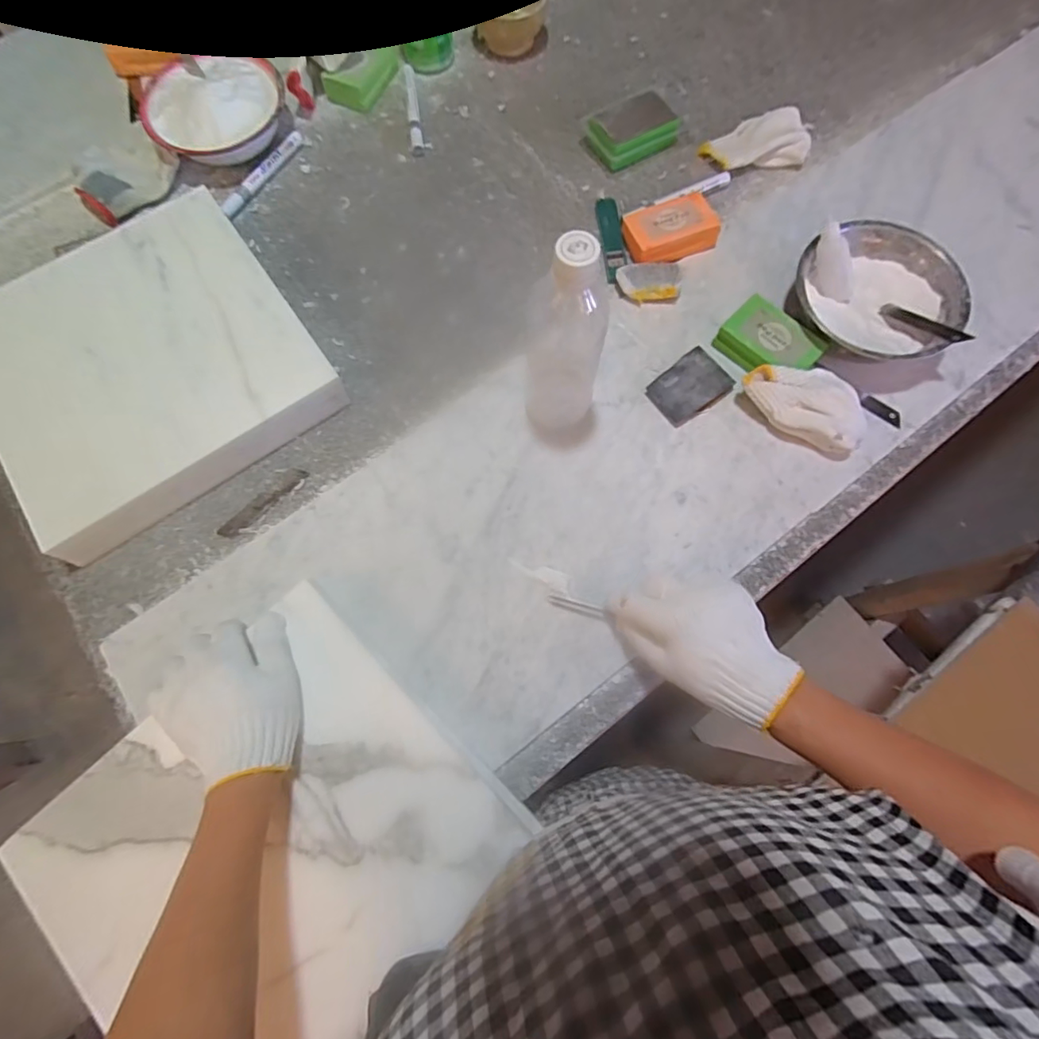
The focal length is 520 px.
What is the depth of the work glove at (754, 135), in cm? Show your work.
Edges: (698, 149), (811, 144)
Physical span across the view ≈ 13.9 cm
Span in the image = √((811 − 698)² + (149 − 144)²) = 113 px
Depth = focal length × physical span / span in the image = 520 × 13.9 / 113 = 64.0 cm
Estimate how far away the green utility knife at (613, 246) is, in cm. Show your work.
Edges: (600, 197), (615, 284)
Physical span across the view ≈ 10.2 cm
Span in the image = √((615 − 600)² + (284 − 197)²) = 88 px
Depth = focal length × physical span / span in the image = 520 × 10.2 / 88 = 60.3 cm
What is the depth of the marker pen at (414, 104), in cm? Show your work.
Edges: (404, 63), (421, 155)
Physical span across the view ≈ 12.1 cm
Span in the image = √((421 − 404)² + (155 − 63)²) = 94 px
Depth = focal length × physical span / span in the image = 520 × 12.1 / 94 = 66.9 cm
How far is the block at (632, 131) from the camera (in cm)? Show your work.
Edges: (591, 151), (673, 110)
Physical span across the view ≈ 11.1 cm
Span in the image = √((673 − 591)² + (151 − 110)²) = 92 px
Depth = focal length × physical span / span in the image = 520 × 11.1 / 92 = 62.7 cm
